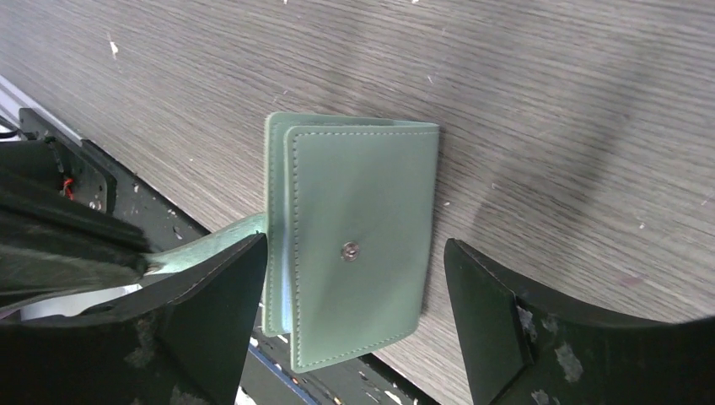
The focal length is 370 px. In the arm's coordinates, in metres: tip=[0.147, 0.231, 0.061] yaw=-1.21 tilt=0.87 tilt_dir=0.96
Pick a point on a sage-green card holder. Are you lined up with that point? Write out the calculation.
Sage-green card holder: at (351, 166)
Spot straight below the gripper: (361, 241)
Error right in the image ≈ -0.002 m
Error up in the image ≈ 0.032 m
Image right, in the arm's axes = (cos(yaw), sin(yaw)) = (cos(-1.21), sin(-1.21)) = (0.353, -0.936)
Image up, in the arm's axes = (-sin(yaw), cos(yaw)) = (0.936, 0.353)
Move = error right × image right + error up × image up = -0.002 × (0.353, -0.936) + 0.032 × (0.936, 0.353) = (0.029, 0.013) m
Target = tip + move = (0.147, 0.231) + (0.029, 0.013) = (0.176, 0.244) m
Distance to move = √(0.029² + 0.013²) = 0.032 m
Lined up (within 0.02 m)? 0.032 ≥ 0.02, so no
